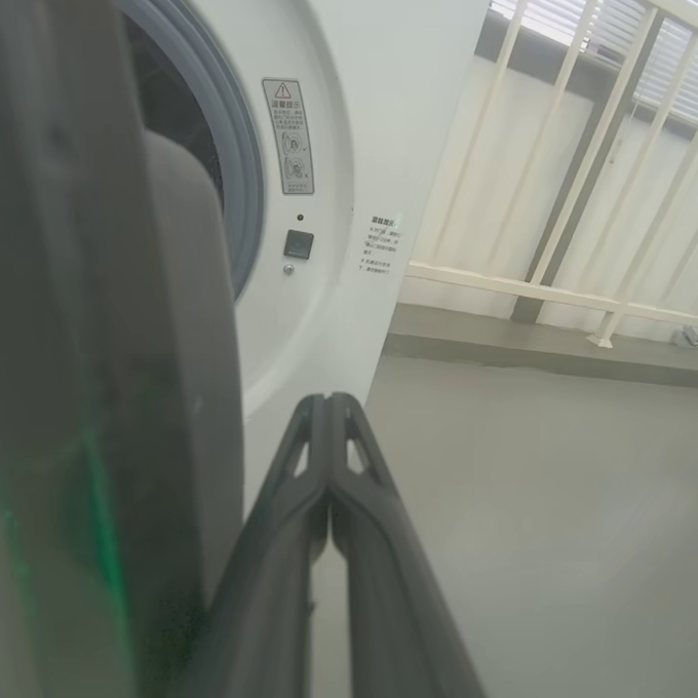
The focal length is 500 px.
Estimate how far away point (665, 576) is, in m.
0.884
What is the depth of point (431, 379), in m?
1.364
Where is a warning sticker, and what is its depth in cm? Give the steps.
Pixel: (281, 88)
Edges: (280, 79), (301, 193)
Size in the image = √((301 − 280)² + (193 − 79)²) = 116 px
Real size ≈ 8.1 cm
Depth = focal length × real size ÷ size in the image = 500 × 8.1 ÷ 116 = 34.9 cm
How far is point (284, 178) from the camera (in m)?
0.384
